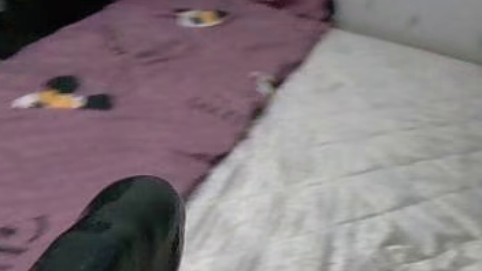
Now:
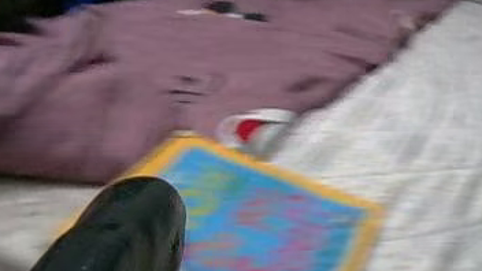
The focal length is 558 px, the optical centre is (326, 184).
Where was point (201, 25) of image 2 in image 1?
[35, 124]
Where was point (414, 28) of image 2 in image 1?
[272, 88]
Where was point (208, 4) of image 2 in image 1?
[49, 82]
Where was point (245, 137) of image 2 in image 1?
out of view
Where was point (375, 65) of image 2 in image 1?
[224, 154]
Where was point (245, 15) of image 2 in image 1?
[88, 99]
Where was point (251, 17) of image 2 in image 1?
[94, 101]
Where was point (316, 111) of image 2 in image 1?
hidden
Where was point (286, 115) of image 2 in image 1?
hidden
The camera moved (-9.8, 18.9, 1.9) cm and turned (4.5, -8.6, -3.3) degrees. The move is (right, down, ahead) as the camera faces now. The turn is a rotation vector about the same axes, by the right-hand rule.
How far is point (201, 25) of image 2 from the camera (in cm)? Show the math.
Match in image 1: (35, 124)
Lens distortion: small
Without the rotation = (35, 124) rotated by (-4.5, 8.6, 3.3) degrees = (138, 157)
Disparity in y = 157 - 25 = 132 px
Pixels from centre = 157 - 184 = -27 px
Depth = (focal length · move down - pixels from centre · move ahead) / disparity = (558 · 18.9 - (-27) · 1.9) / 132 = (10546.2 - (-51.3)) / 132 = 10597.5 / 132 = 80.3 cm
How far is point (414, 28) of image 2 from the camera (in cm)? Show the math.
Match in image 1: (272, 88)
Lens distortion: small
Without the rotation = (272, 88) rotated by (-4.5, 8.6, 3.3) degrees = (360, 132)
Disparity in y = 132 - 28 = 104 px
Pixels from centre = 132 - 184 = -52 px
Depth = (focal length · move down - pixels from centre · move ahead) / disparity = (558 · 18.9 - (-52) · 1.9) / 104 = (10546.2 - (-98.8)) / 104 = 10645 / 104 = 102.4 cm
